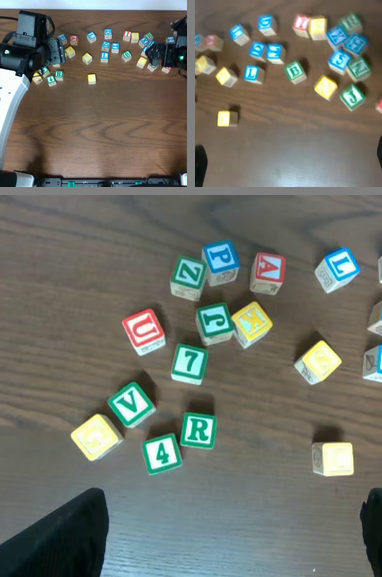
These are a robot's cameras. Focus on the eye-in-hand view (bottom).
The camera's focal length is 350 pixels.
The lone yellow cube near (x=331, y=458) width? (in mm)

About 39 mm.

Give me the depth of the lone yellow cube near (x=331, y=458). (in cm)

Close to 32.4 cm.

